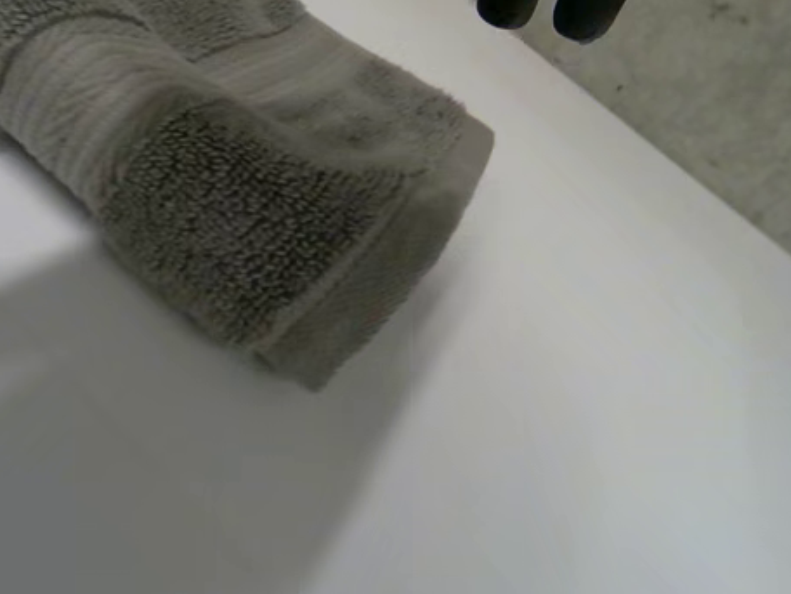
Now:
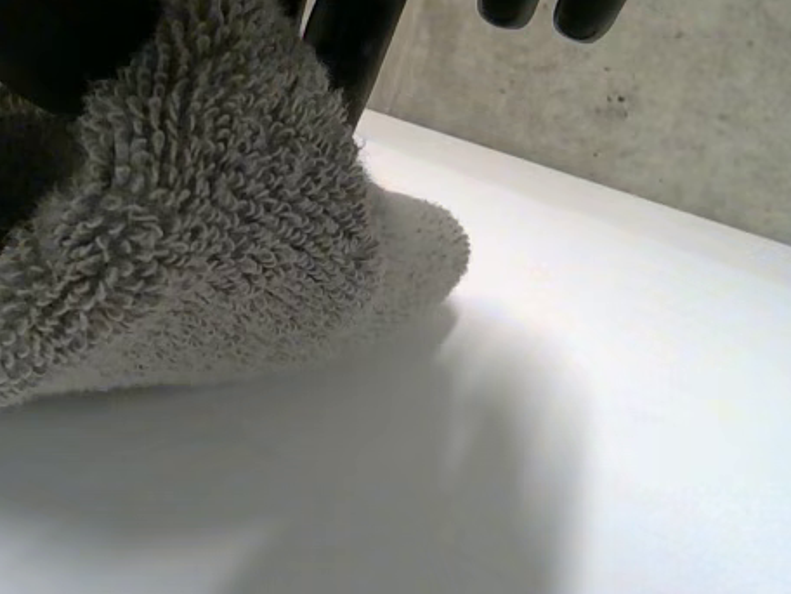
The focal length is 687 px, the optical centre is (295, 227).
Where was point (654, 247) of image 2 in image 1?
[430, 36]
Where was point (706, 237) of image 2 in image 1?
[505, 53]
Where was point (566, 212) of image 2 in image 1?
out of view
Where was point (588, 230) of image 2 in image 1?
[378, 1]
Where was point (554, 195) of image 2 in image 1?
out of view
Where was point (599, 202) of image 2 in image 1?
out of view
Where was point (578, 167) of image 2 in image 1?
out of view
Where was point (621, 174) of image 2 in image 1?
out of view
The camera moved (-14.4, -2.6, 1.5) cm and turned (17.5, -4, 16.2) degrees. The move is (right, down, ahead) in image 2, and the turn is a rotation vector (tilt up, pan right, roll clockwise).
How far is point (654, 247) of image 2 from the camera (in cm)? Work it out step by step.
In image 1: (430, 36)
Lens distortion: small
Corrected for the turn = (430, 36) rotated by (-17.5, 4, -16.2) degrees = (445, 211)
Disparity in x = 445 - 654 = -209 px
Pixels from centre = 445 - 295 = 150 px
Depth = (focal length · move right - pixels from centre · move ahead) / disparity = (687 · (-14.4) - 150 · 1.5) / (-209) = (-9892.8 - 225) / (-209) = -10117.8 / (-209) = 48.4 cm
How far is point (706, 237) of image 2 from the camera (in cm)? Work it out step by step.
In image 1: (505, 53)
Lens distortion: small
Corrected for the turn = (505, 53) rotated by (-17.5, 4, -16.2) degrees = (521, 205)
Disparity in x = 521 - 706 = -185 px
Pixels from centre = 521 - 295 = 226 px
Depth = (focal length · move right - pixels from centre · move ahead) / disparity = (687 · (-14.4) - 226 · 1.5) / (-185) = (-9892.8 - 339) / (-185) = -10231.8 / (-185) = 55.3 cm
